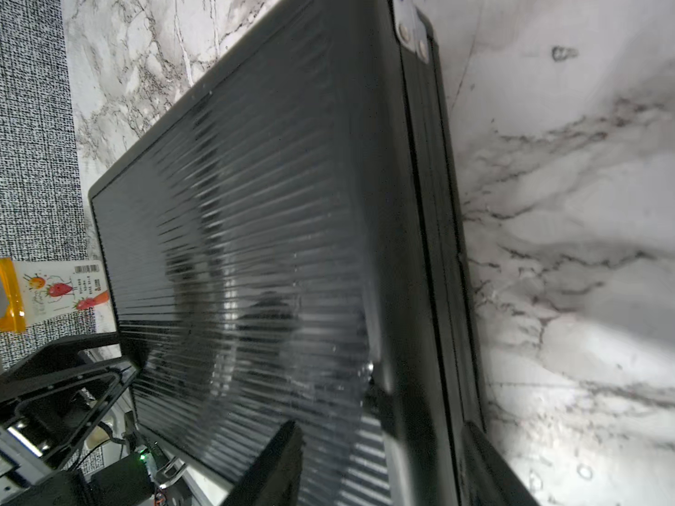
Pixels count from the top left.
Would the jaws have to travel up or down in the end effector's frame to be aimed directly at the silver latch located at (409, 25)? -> Up
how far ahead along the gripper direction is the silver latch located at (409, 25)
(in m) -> Roughly 0.061 metres
